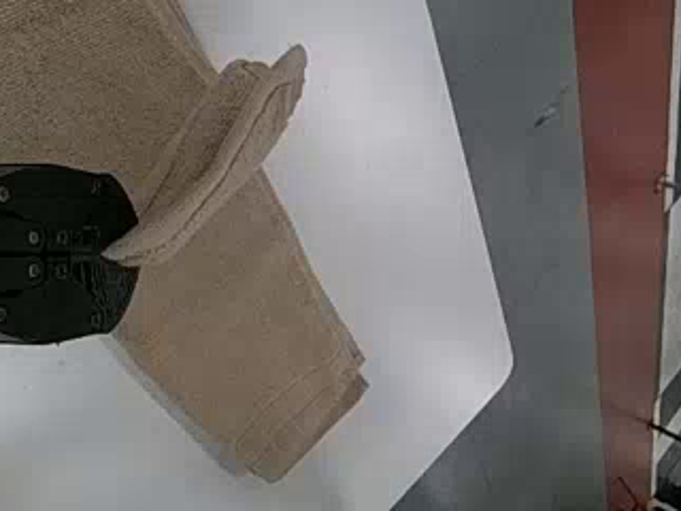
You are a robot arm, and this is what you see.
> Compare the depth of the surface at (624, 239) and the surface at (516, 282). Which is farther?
I'd go with the surface at (624, 239).
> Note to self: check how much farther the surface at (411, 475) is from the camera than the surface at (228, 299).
It's 0.30 meters deeper.
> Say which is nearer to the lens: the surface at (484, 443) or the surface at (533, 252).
It looks like the surface at (533, 252) is nearer.
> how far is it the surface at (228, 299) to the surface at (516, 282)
They're about 2.15 meters apart.
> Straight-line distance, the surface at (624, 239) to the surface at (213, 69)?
approx 3.18 meters
